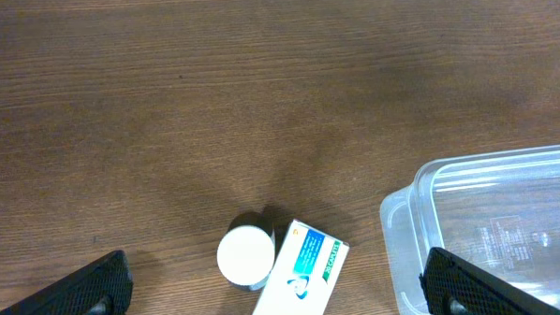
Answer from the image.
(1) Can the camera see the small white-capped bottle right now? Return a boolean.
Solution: true
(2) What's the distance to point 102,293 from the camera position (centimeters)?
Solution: around 8.1 centimeters
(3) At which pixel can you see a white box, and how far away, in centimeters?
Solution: 298,279, 23.0 centimeters
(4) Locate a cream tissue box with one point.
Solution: No cream tissue box in view, so I can't say.
